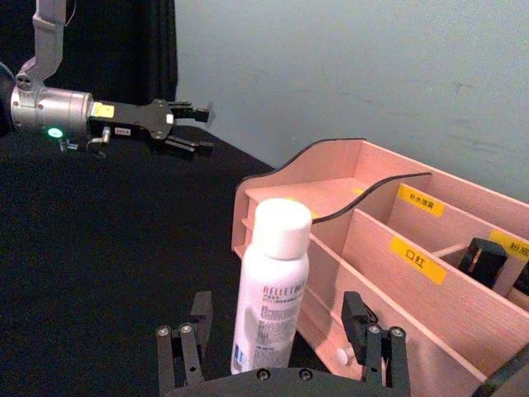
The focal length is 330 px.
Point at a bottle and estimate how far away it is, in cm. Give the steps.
Position in the image: (269, 298)
Opposite edges: (240, 284), (303, 291)
Apparent size = sqrt((303 - 240)^2 + (291 - 284)^2) = 63 px
Physical size ≈ 4.2 cm
Depth = focal length * physical size / apparent size = 330 * 4.2 / 63 = 22.0 cm
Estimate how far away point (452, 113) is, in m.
0.409
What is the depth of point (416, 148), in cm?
45.4
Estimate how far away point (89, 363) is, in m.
0.251
